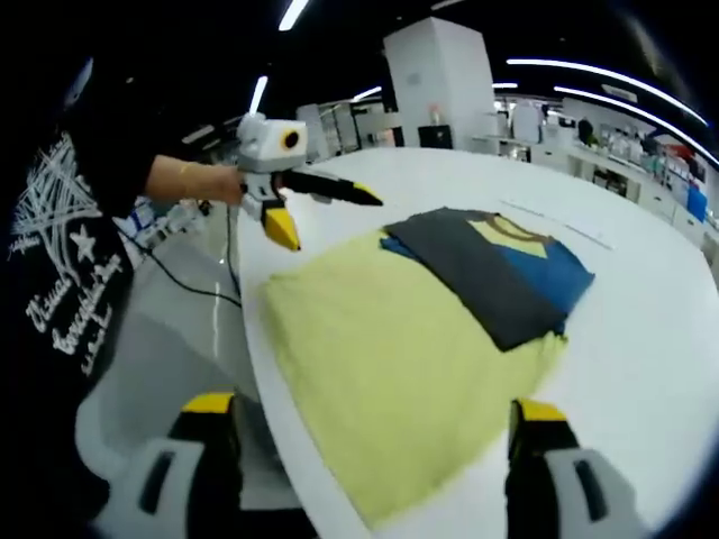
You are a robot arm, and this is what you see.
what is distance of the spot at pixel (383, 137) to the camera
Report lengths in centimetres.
around 507.9 centimetres
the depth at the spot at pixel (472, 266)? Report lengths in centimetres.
around 29.7 centimetres
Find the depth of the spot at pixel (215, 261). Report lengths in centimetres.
around 39.3 centimetres
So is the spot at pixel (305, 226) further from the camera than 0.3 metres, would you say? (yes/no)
yes
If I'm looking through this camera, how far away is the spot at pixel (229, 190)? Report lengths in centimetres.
around 24.9 centimetres
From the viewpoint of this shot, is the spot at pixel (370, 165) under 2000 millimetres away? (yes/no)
yes
